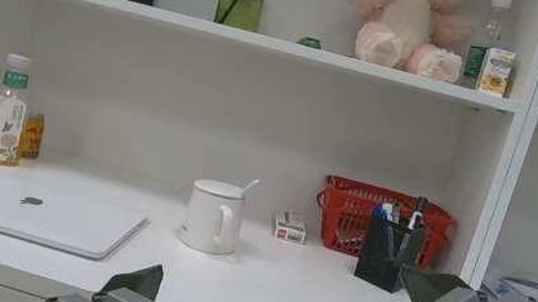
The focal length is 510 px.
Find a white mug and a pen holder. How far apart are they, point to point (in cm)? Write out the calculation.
White mug: at (210, 226), depth ≈ 75.8 cm
Pen holder: at (391, 247), depth ≈ 80.5 cm
Difference in the image plane ≈ 28.6 cm
Depth difference = 80.5 - 75.8 = 4.7 cm
Total distance = √(difference in the image plane² + depth difference²) = √(28.6² + 4.7²) = 29.0 cm
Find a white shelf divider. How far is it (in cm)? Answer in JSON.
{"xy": [168, 20], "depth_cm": 79.6}
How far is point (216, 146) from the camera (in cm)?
110.8
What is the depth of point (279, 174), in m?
1.10
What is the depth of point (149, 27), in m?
1.07
